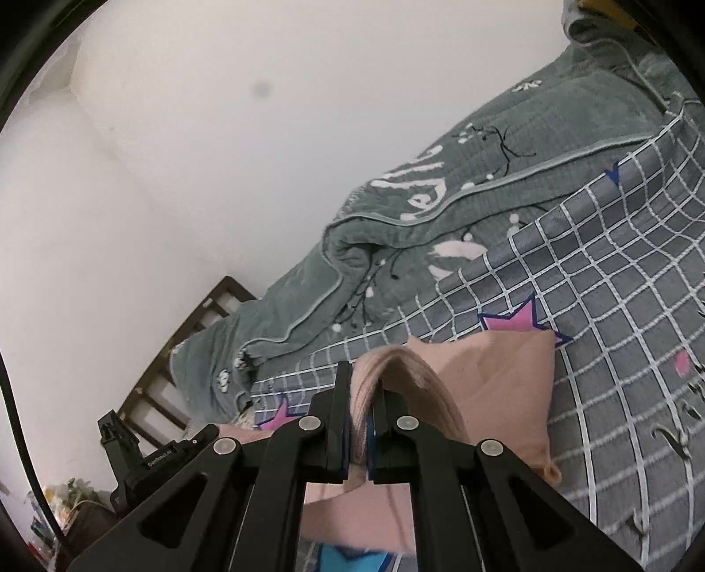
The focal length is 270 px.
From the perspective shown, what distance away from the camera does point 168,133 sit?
0.839 metres

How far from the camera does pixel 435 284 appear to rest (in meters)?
0.392

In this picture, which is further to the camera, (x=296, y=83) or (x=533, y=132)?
(x=296, y=83)

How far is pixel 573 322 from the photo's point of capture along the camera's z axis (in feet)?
0.709

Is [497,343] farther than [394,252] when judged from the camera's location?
No

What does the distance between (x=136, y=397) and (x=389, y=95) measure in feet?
4.254

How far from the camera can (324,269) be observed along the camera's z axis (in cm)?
56.2

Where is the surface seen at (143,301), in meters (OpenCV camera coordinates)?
(-0.891, 0.054, 0.910)

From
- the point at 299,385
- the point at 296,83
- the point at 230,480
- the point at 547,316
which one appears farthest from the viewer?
the point at 296,83

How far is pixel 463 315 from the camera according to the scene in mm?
357

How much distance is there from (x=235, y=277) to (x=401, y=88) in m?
1.075

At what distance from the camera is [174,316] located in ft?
3.254

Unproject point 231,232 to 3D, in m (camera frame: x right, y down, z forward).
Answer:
(-0.517, -0.236, 1.077)

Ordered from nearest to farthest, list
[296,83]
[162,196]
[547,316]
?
[547,316] < [296,83] < [162,196]

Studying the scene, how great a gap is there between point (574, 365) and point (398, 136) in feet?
2.262

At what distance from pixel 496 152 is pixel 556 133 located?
108 millimetres

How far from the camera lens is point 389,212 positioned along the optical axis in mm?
454

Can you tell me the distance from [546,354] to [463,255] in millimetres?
199

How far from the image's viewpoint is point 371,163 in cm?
74.3

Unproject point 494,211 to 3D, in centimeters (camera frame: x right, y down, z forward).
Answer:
(19.7, -10.7, 33.4)

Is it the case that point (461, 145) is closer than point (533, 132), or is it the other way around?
point (533, 132)

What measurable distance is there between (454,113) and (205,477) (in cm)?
77.7

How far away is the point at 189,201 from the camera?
1038 millimetres
